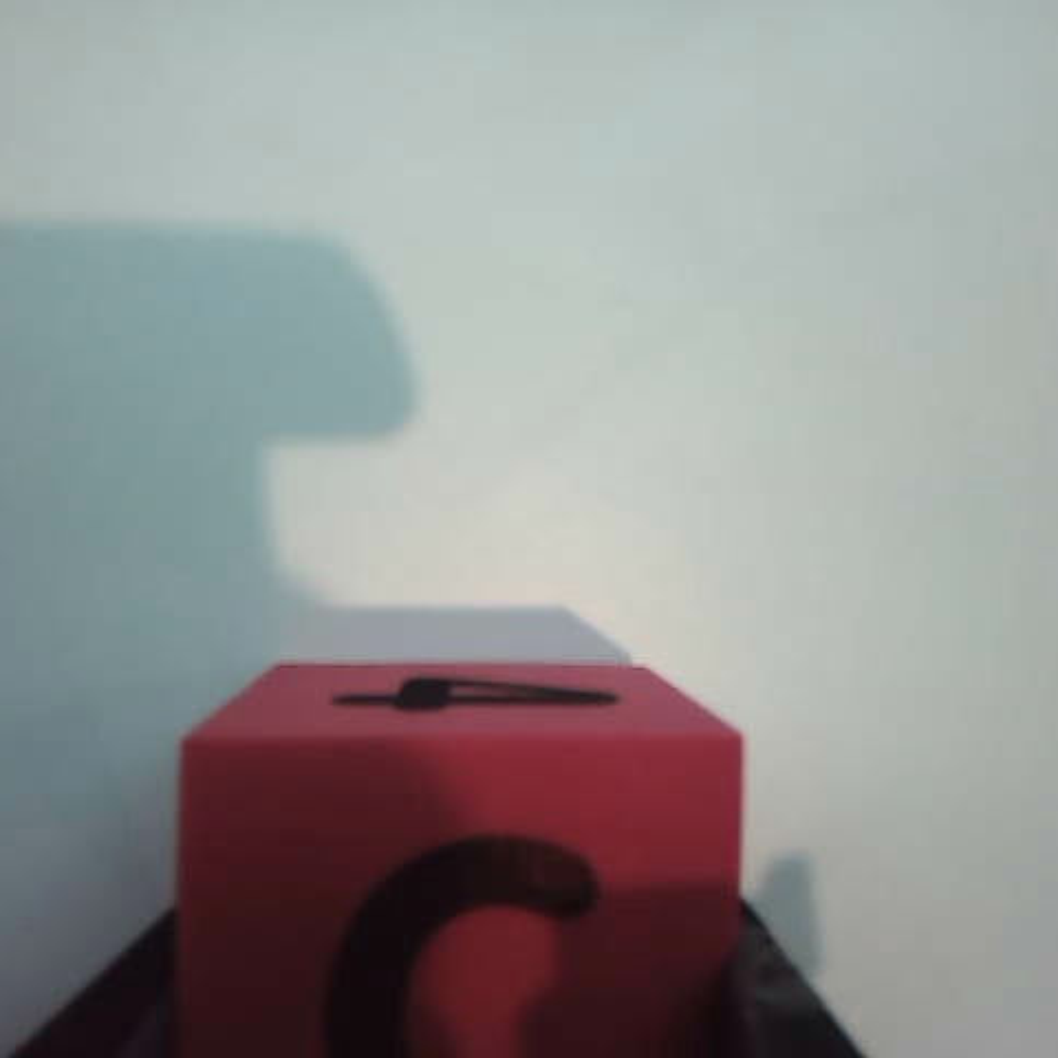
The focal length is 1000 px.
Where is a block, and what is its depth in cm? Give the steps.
Location: (463, 860)
Edge pixels: (179, 860), (737, 860)
Apparent size = 737 − 179 = 558 px
Real size ≈ 4.9 cm
Distance = focal length × real size / apparent size = 1000 × 4.9 / 558 = 8.8 cm
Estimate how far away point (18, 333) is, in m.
0.131
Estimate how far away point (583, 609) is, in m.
0.144
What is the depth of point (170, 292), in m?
0.134
